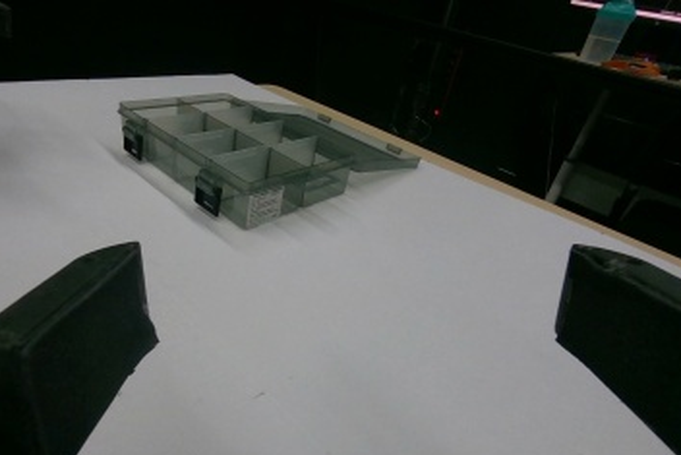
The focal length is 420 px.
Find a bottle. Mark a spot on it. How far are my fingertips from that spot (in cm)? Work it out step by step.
Where the fingertips would meet: at (347, 256), depth ≈ 11.2 cm
Bottle: at (606, 30), depth ≈ 110.5 cm
Ahead = object depth - fingertip depth = 110.5 - 11.2 = 99.3 cm
Right of the fingertips ≈ 76.4 cm
Down from the fingertips ≈ -54.1 cm
Straight-line distance = √(ahead² + right² + down²) = √(99.3² + 76.4² + (-54.1)²) = 136.5 cm
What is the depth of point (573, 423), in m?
0.22
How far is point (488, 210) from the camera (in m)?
0.43
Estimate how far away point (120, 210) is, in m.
0.32
